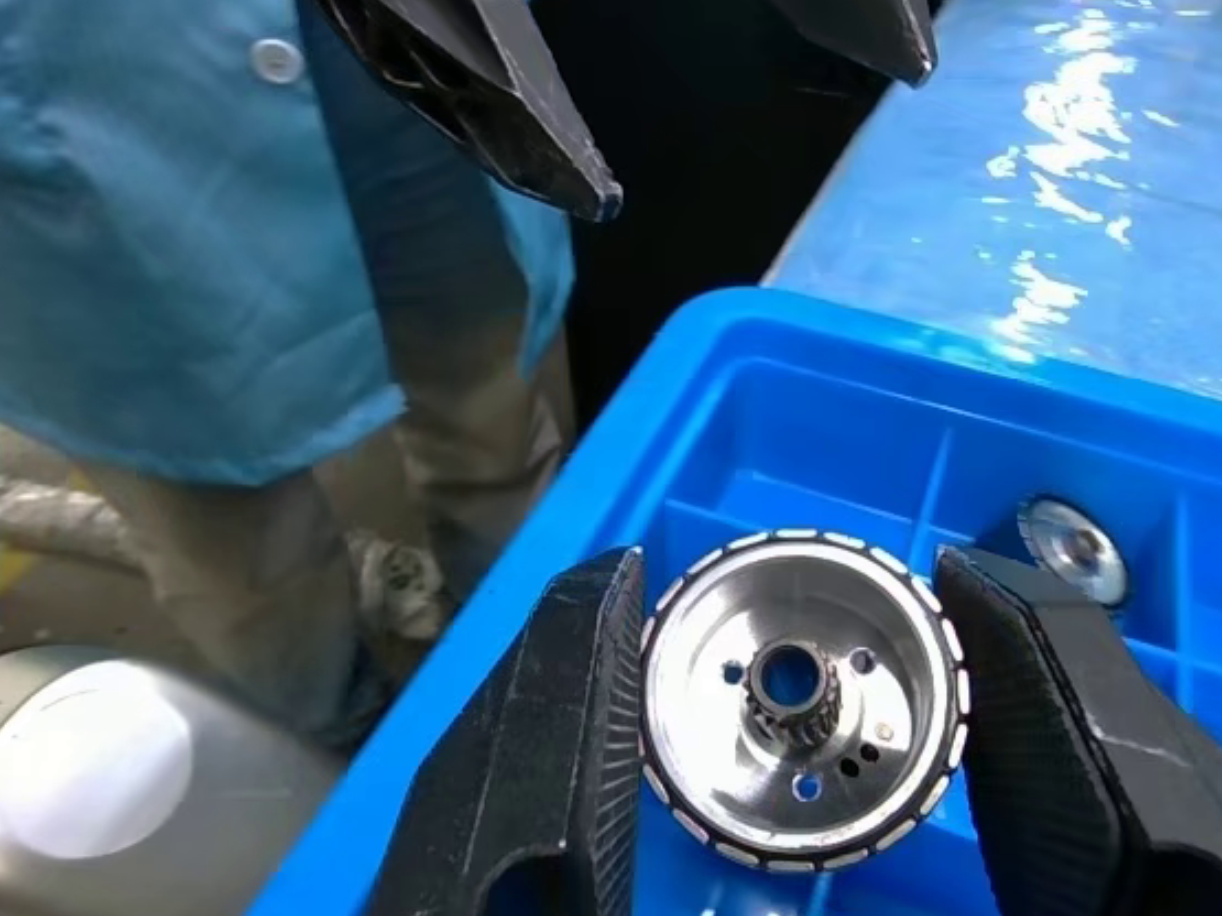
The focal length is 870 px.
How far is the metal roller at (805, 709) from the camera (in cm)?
8.7
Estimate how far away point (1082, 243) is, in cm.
36.6
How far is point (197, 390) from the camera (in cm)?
46.6
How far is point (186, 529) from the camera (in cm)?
58.9
